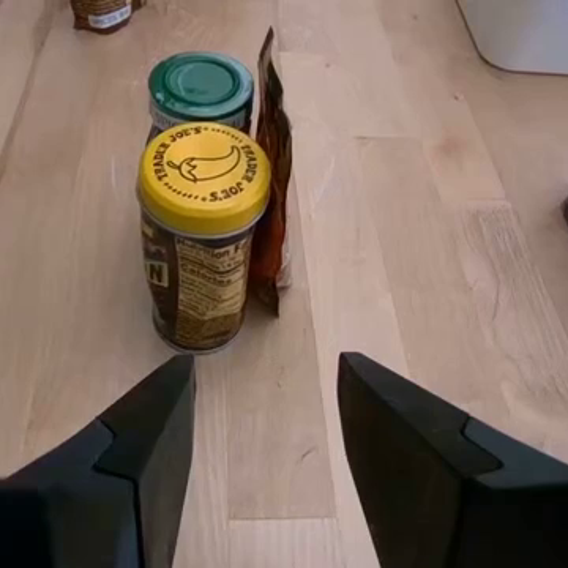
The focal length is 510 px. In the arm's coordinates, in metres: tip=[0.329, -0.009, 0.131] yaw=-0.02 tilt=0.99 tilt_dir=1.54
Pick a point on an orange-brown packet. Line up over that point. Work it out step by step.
Orange-brown packet: pixel (269, 257)
Spot straight below the gripper: (237, 514)
Gap right in the picture ≈ 0.013 m
Gap up in the picture ≈ 0.091 m
Picture right, in the arm's axes = (cos(yaw), sin(yaw)) = (cos(-0.02), sin(-0.02)) = (1.000, -0.020)
Picture up, in the arm's axes = (-sin(yaw), cos(yaw)) = (0.020, 1.000)
Move = gap right · picture right + gap up · picture up = 0.013 · (1.000, -0.020) + 0.091 · (0.020, 1.000) = (0.015, 0.091) m
New position = tip + move = (0.329, -0.009) + (0.015, 0.091) = (0.344, 0.082) m
Length of the move = √(0.015² + 0.091²) = 0.092 m
Already lined up (within 0.02 m)? 0.092 ≥ 0.02, so no
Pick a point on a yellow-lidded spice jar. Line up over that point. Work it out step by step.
Yellow-lidded spice jar: pixel (205, 168)
Spot straight below the gripper: (237, 514)
Gap right in the picture ≈ -0.014 m
Gap up in the picture ≈ 0.092 m
Picture right, in the arm's axes = (cos(yaw), sin(yaw)) = (cos(-0.02), sin(-0.02)) = (1.000, -0.020)
Picture up, in the arm's axes = (-sin(yaw), cos(yaw)) = (0.020, 1.000)
Move = gap right · picture right + gap up · picture up = -0.014 · (1.000, -0.020) + 0.092 · (0.020, 1.000) = (-0.012, 0.092) m
New position = tip + move = (0.329, -0.009) + (-0.012, 0.092) = (0.317, 0.083) m
Length of the move = √((-0.012)² + 0.092²) = 0.093 m
Already lined up (within 0.02 m)? 0.093 ≥ 0.02, so no
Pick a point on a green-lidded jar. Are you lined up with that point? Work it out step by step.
Green-lidded jar: pixel (199, 81)
Spot straight below the gripper: (237, 514)
Gap right in the picture ≈ -0.018 m
Gap up in the picture ≈ 0.146 m
Picture right, in the arm's axes = (cos(yaw), sin(yaw)) = (cos(-0.02), sin(-0.02)) = (1.000, -0.020)
Picture up, in the arm's axes = (-sin(yaw), cos(yaw)) = (0.020, 1.000)
Move = gap right · picture right + gap up · picture up = -0.018 · (1.000, -0.020) + 0.146 · (0.020, 1.000) = (-0.015, 0.146) m
New position = tip + move = (0.329, -0.009) + (-0.015, 0.146) = (0.314, 0.137) m
Length of the move = √((-0.015)² + 0.146²) = 0.147 m
Lined up (within 0.02 m)? 0.147 ≥ 0.02, so no
